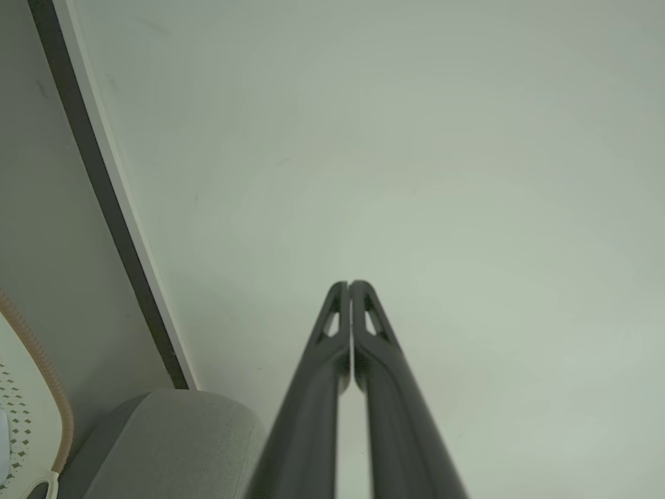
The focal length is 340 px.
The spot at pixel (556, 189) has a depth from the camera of 24.8 in.
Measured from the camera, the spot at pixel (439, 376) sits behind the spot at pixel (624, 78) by 13.7 in.
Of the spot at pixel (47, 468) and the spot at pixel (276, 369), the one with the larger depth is the spot at pixel (276, 369).
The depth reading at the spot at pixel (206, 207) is 26.9 in.
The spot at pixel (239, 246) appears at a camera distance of 28.4 in.
